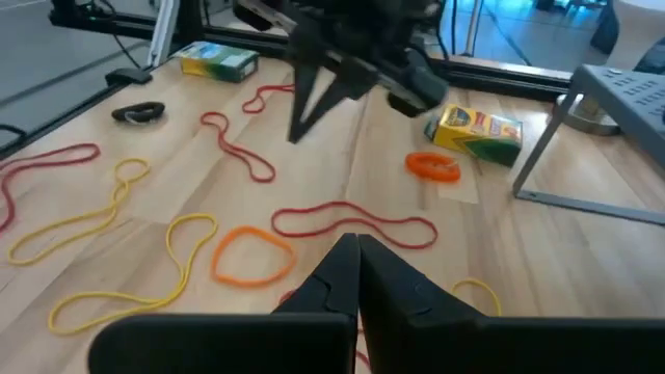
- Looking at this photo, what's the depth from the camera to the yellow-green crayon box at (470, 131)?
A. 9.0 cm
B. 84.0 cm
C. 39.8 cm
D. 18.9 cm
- C
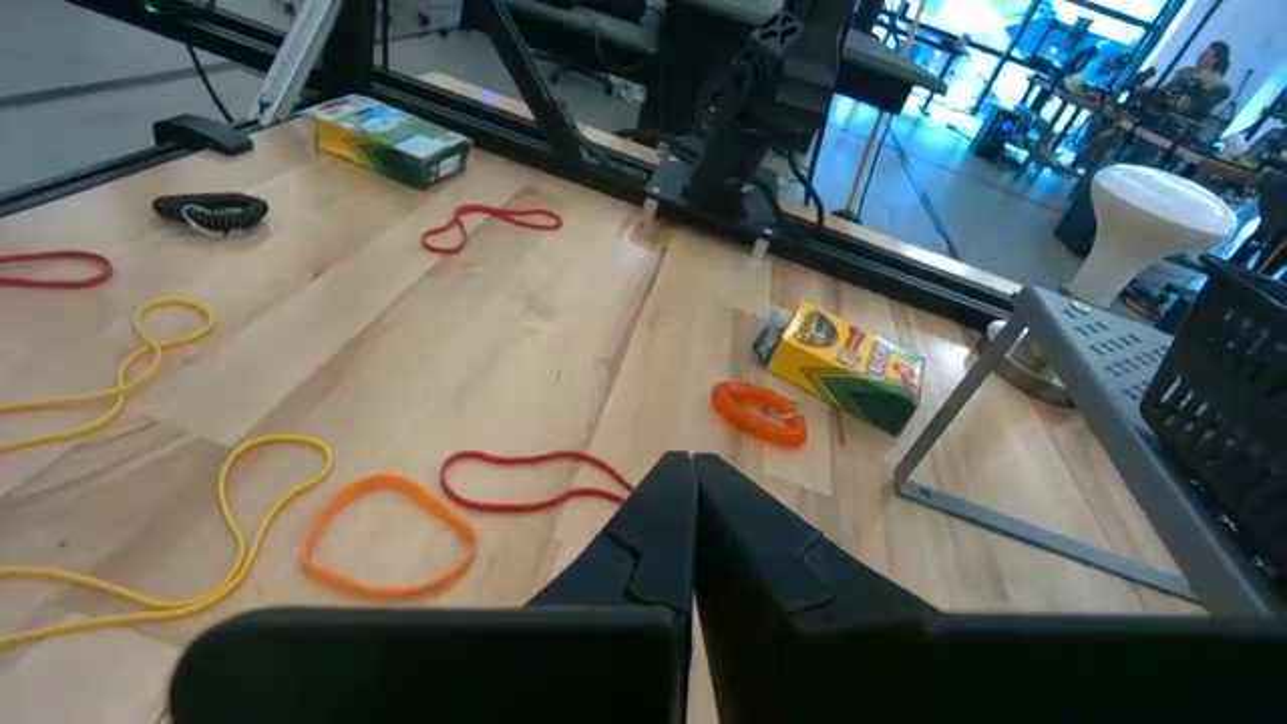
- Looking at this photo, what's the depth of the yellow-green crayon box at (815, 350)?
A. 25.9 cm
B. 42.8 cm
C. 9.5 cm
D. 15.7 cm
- B
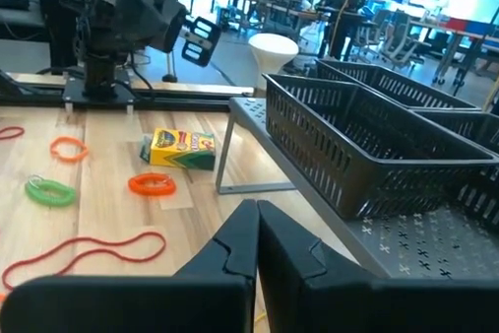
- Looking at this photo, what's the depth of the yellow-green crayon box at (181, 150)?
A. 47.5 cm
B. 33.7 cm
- A
